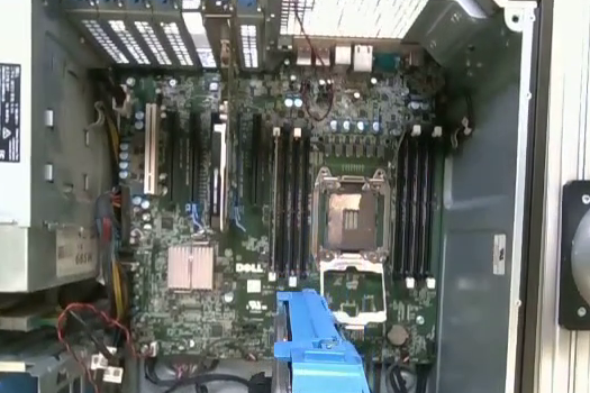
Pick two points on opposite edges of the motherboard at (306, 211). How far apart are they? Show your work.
Real size ≈ 31.4 cm
Endpoints: (121, 211), (439, 211)
Size in pixels = 439 − 121 = 318 px
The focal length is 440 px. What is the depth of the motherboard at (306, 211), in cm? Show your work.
Depth = focal length × real size / size in pixels = 440 × 31.4 / 318 = 43.4 cm
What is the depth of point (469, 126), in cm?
38.9
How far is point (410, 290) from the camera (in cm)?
44.5
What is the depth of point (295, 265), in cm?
43.9
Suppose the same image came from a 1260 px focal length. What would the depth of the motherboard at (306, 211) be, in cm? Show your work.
Depth = focal length × real size / size in pixels = 1260 × 31.4 / 318 = 124.4 cm
